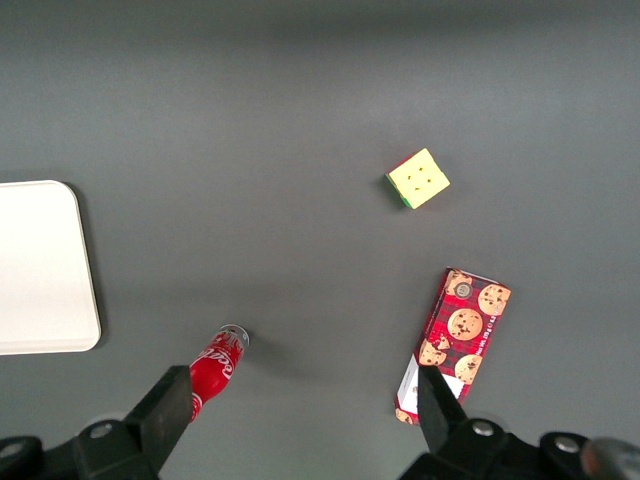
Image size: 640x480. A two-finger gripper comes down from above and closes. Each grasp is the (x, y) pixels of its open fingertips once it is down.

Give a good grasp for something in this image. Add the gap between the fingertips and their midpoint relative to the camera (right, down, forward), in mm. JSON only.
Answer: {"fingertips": [[390, 196], [438, 161]], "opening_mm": 78, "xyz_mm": [121, -83, 520]}

